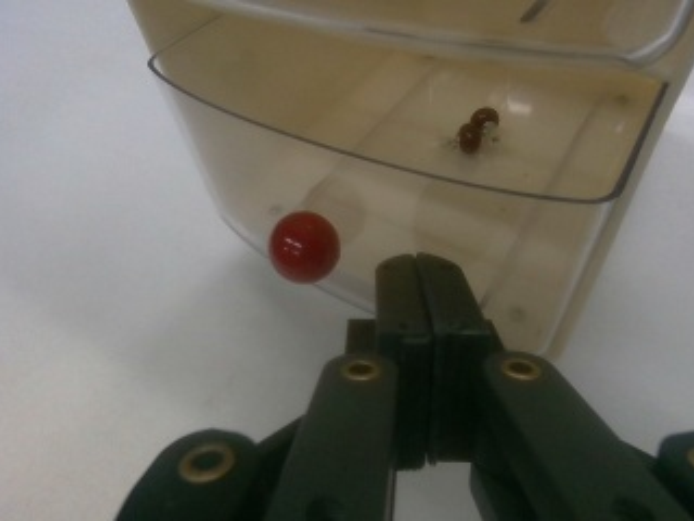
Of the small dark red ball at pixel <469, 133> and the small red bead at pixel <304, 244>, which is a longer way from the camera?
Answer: the small dark red ball
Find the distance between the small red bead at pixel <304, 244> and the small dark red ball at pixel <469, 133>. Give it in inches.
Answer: ~4.2 in
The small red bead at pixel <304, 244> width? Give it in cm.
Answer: ~1.6 cm
